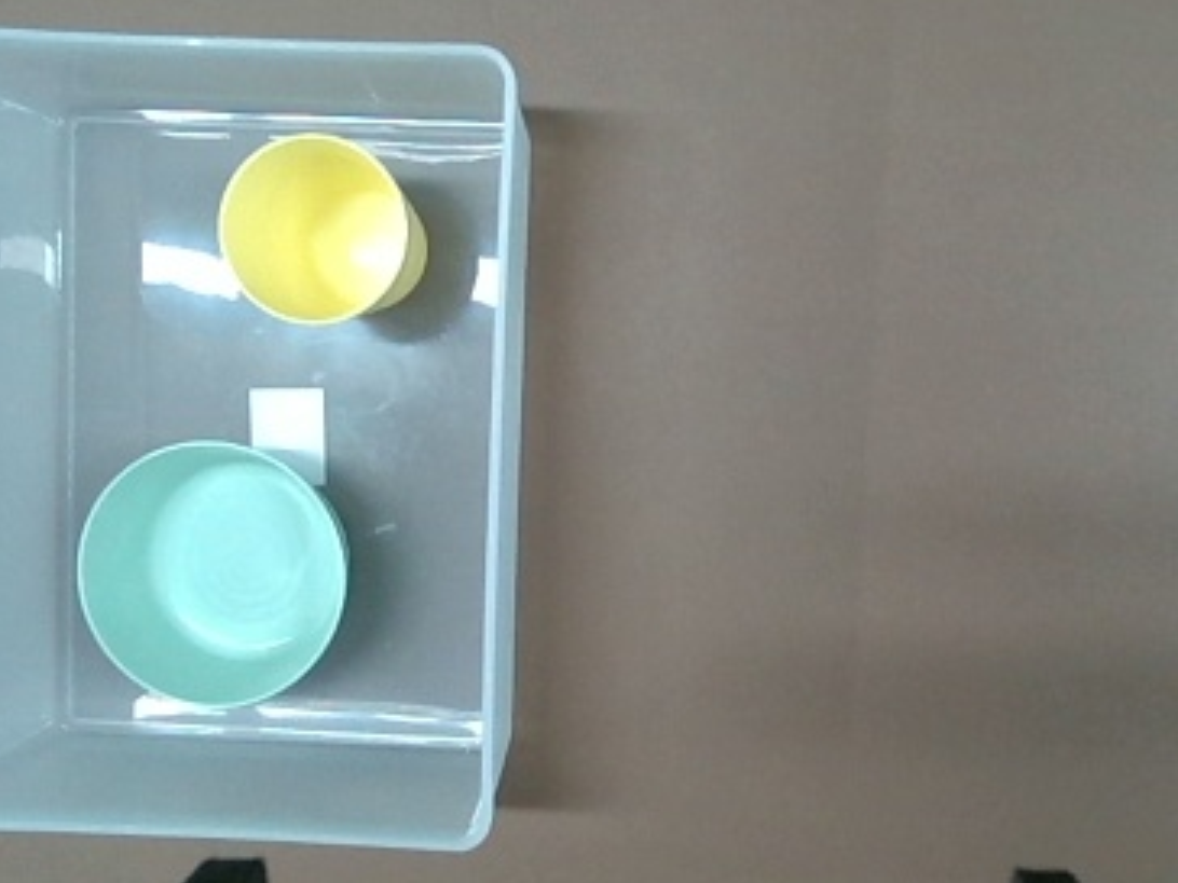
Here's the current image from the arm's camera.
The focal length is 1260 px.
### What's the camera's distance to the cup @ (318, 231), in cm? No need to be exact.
approx. 58 cm

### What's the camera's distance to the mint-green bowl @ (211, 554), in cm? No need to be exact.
approx. 60 cm

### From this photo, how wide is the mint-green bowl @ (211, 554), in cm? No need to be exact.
approx. 11 cm

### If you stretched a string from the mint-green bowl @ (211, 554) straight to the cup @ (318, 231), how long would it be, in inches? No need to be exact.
approx. 6 in

